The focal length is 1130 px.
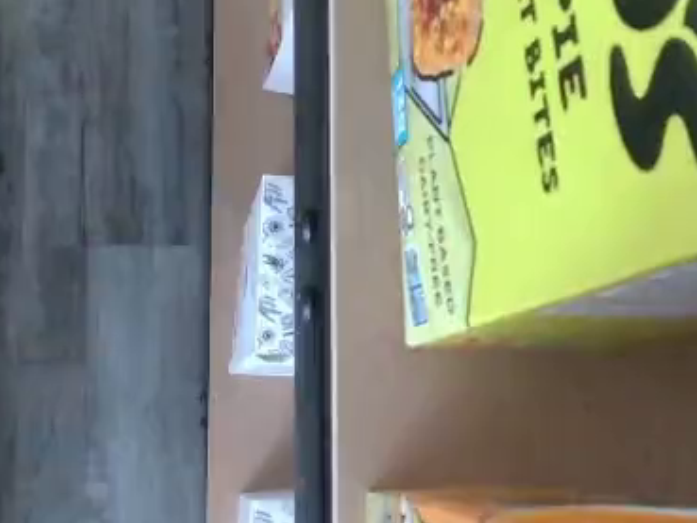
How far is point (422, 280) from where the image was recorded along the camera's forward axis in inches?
10.05

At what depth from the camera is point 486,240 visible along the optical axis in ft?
0.71

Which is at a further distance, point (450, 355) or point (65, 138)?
point (65, 138)

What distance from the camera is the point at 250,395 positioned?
91.1 centimetres

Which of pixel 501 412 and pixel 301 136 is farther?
pixel 301 136

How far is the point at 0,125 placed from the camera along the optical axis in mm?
989

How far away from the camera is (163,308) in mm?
983

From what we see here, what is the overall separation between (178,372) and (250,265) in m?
0.21

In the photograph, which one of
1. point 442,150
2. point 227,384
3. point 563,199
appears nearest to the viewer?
point 563,199

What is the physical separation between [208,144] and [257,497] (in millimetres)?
363

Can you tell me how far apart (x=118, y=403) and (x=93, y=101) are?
26.4 centimetres

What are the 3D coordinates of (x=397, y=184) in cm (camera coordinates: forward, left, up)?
(27.9, -1.2, 1.9)

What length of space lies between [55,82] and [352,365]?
0.80 meters

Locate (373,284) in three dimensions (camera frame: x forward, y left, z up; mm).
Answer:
(276, -6, -6)

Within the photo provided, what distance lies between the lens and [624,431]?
10.83 inches

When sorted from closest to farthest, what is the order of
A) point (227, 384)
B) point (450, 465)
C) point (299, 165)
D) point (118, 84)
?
point (450, 465), point (299, 165), point (227, 384), point (118, 84)

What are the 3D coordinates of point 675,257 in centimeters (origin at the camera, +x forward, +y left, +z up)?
(14.9, -4.3, 0.0)

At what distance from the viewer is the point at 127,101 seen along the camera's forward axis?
1011 millimetres

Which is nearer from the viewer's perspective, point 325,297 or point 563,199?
point 563,199

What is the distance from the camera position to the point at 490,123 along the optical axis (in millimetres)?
210

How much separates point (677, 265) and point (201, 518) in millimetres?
848

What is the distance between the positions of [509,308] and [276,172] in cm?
74.8

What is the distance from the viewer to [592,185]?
17.1 centimetres
